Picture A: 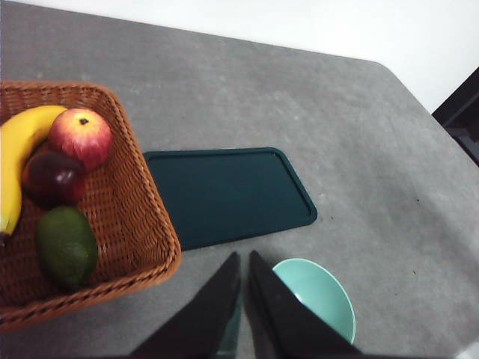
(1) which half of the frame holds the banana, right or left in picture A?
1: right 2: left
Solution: 2
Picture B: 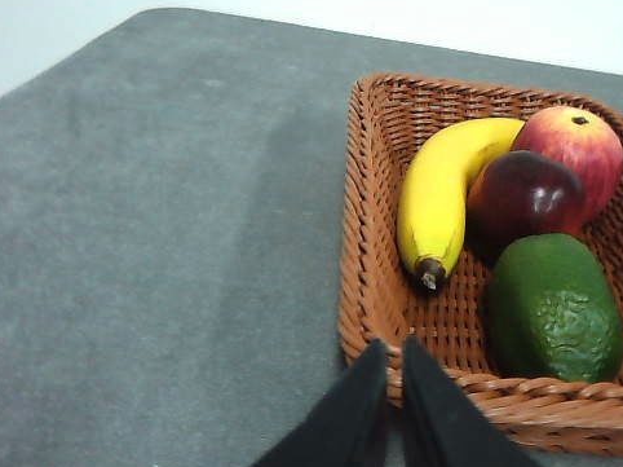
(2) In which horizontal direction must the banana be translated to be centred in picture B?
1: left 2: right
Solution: 1
